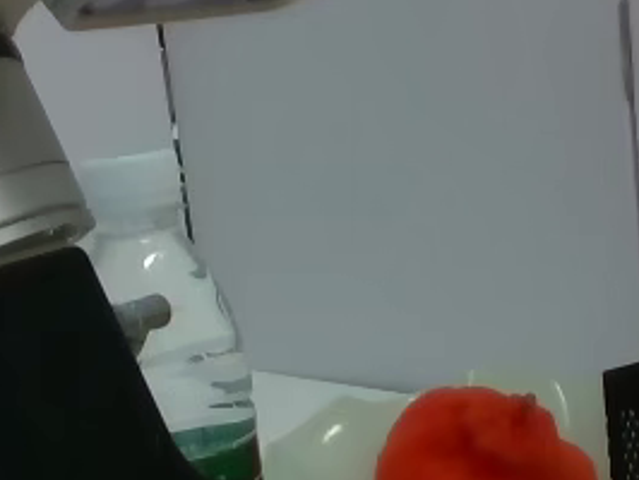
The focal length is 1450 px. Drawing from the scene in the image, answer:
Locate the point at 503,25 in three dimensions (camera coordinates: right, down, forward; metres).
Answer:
(0.096, -0.112, 0.782)

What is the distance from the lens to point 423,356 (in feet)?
2.852

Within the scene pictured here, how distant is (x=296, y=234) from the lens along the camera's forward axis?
0.948m

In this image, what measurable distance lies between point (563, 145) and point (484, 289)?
103mm

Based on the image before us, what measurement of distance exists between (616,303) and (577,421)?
0.483ft

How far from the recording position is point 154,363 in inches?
17.79

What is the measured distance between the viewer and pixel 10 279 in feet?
1.016

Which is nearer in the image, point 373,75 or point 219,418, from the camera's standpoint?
point 219,418

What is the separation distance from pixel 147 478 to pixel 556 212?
48.8 centimetres

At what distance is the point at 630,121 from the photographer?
2.382ft

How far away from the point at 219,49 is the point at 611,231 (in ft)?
1.116

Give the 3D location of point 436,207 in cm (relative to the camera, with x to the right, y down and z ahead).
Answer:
(6.7, -1.8, 84.2)

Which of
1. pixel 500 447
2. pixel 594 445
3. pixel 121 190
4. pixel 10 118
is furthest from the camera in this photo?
pixel 594 445

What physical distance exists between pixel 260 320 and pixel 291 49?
0.190 metres

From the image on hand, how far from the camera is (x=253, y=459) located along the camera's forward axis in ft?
1.536

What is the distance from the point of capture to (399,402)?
624mm

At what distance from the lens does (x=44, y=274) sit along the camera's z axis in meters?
0.314

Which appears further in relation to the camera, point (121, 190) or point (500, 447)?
point (500, 447)

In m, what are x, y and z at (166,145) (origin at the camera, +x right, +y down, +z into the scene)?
(-0.108, -0.067, 1.031)

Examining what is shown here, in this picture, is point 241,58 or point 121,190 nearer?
point 121,190

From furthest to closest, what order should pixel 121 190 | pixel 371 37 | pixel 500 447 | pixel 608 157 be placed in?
pixel 371 37 → pixel 608 157 → pixel 500 447 → pixel 121 190

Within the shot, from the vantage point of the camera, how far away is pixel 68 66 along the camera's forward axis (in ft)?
3.232

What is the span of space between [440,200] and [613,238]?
0.125 meters
